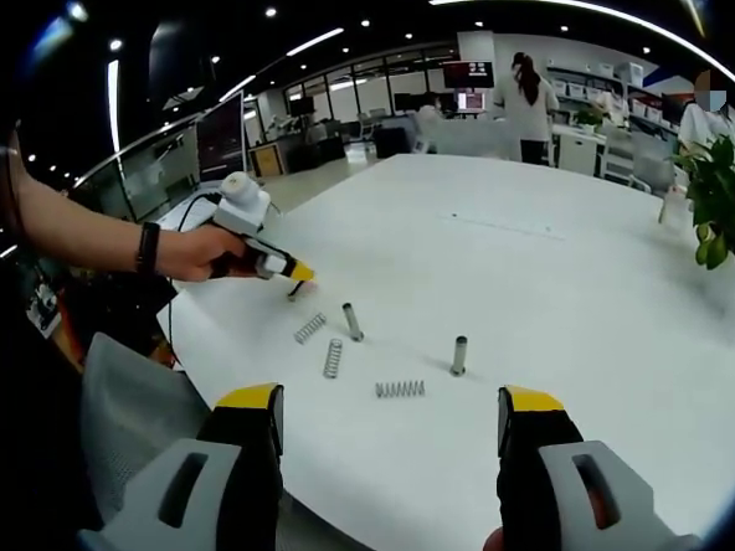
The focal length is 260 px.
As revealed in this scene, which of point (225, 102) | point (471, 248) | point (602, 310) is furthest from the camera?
point (225, 102)

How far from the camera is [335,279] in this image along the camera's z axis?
1.488 ft

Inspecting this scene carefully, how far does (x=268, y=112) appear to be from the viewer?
17.236 feet

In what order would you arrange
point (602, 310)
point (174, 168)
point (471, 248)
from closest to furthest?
point (602, 310), point (471, 248), point (174, 168)

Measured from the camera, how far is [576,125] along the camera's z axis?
213.9cm

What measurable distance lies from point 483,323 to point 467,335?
31mm

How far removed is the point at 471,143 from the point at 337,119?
5304mm

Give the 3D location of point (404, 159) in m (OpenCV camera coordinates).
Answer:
(0.160, -0.525, 1.098)

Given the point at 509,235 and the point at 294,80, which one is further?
the point at 294,80

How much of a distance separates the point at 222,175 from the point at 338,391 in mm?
647

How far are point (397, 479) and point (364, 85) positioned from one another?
656.6 centimetres

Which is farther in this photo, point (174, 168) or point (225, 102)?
point (174, 168)

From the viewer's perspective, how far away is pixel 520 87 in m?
1.543

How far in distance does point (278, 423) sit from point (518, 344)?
0.291 meters

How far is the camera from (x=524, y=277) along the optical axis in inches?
14.36

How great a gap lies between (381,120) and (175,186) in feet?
15.025

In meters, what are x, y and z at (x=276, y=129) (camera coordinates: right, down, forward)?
(-2.019, -3.134, 4.818)

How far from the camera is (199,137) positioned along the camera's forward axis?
0.646 meters

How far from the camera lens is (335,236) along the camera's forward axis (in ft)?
1.926

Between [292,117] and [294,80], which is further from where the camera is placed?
[294,80]

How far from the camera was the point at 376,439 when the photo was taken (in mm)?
226

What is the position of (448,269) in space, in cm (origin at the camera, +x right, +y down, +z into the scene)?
(13.3, -0.9, 41.7)

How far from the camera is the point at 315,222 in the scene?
2.209 feet
